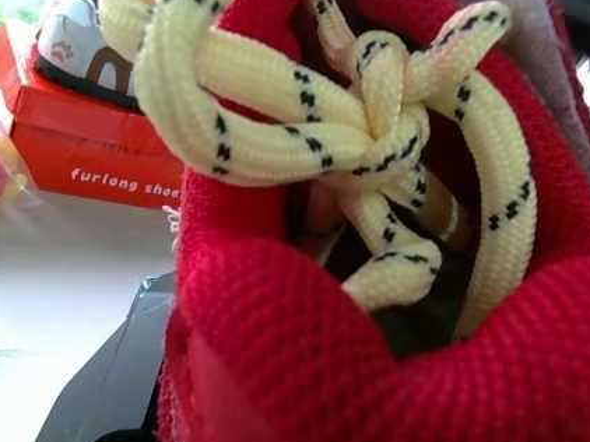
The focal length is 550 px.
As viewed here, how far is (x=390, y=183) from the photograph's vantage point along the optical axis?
0.06m

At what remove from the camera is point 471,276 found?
63 millimetres

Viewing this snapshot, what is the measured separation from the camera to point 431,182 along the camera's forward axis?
0.06 m

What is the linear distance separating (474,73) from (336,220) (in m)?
0.02

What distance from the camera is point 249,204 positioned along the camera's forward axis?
0.198 ft

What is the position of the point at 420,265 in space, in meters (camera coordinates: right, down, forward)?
(0.014, 0.005, 0.061)

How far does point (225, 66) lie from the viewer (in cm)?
5.7

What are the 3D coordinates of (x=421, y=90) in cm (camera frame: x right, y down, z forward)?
(1.4, -1.5, 6.2)

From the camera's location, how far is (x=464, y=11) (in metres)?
0.07

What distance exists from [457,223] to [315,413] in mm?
29

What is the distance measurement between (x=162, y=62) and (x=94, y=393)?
3.9 cm

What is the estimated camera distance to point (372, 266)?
0.06 meters

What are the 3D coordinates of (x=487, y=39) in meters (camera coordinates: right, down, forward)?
(0.022, -0.020, 0.063)

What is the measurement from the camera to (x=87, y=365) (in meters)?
0.07

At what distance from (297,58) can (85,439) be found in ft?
0.16

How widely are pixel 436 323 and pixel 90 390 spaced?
4.2 centimetres

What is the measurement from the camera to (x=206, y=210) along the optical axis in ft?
0.20
